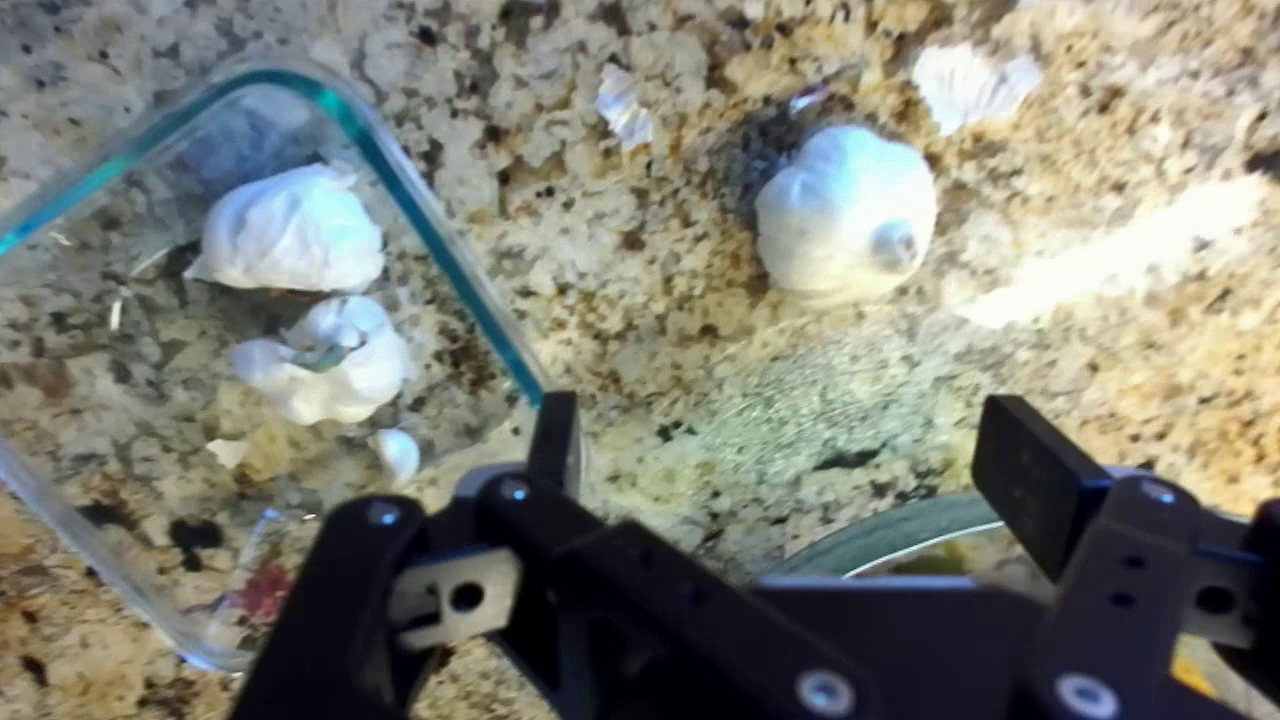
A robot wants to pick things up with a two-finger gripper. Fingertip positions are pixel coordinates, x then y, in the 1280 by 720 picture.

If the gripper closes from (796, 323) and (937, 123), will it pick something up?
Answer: Yes

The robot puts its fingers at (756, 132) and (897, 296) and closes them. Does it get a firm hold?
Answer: Yes

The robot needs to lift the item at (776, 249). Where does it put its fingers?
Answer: [[771, 313], [898, 100]]

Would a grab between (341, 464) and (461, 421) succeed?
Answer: Yes

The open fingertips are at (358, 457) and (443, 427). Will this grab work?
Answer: Yes

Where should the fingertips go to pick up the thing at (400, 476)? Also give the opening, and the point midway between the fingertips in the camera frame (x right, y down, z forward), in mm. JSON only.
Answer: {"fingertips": [[359, 457], [444, 430]], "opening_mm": 37, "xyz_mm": [-97, 33, 294]}

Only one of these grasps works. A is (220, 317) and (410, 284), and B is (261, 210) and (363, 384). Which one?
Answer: A

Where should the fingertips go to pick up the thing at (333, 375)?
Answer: [[187, 259], [444, 333]]

